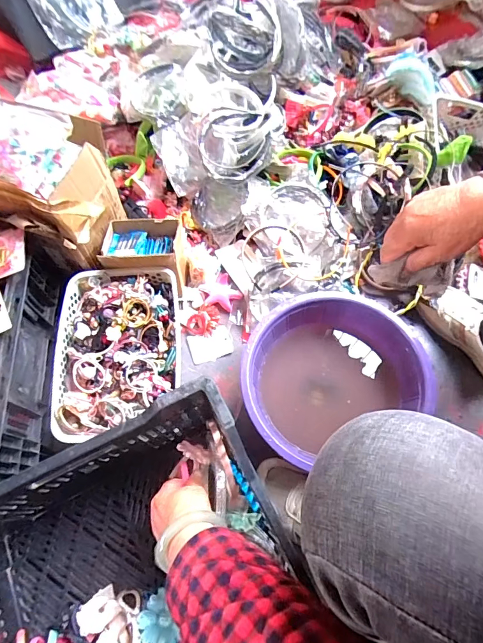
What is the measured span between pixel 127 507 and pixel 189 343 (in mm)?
294

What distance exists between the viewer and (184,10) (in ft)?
3.767

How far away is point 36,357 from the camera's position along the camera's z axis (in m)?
0.636

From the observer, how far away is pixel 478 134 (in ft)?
2.902

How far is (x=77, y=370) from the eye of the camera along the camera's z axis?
0.607 meters

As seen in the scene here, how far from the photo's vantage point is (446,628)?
186 millimetres

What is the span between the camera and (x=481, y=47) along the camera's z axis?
910 millimetres

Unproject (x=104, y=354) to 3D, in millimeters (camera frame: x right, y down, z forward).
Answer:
(-219, 53, 617)

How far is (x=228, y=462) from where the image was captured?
520 millimetres

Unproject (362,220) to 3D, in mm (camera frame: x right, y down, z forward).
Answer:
(252, -210, 802)

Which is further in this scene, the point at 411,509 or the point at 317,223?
the point at 317,223

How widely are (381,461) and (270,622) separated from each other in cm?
16.1

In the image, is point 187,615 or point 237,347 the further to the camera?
point 237,347

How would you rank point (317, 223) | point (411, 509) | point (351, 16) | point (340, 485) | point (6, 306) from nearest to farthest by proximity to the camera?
point (411, 509)
point (340, 485)
point (6, 306)
point (317, 223)
point (351, 16)

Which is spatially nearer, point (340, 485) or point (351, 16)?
point (340, 485)

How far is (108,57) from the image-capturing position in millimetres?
1022

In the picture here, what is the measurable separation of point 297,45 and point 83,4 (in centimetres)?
61.3

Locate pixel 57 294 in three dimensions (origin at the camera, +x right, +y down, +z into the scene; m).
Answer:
(-0.339, -0.051, 0.710)

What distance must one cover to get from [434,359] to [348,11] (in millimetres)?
1127

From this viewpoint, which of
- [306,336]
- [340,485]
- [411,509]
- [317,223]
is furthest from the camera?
[317,223]

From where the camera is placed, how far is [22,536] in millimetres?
592

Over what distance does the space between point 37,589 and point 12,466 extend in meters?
0.201

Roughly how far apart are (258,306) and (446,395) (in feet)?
1.243
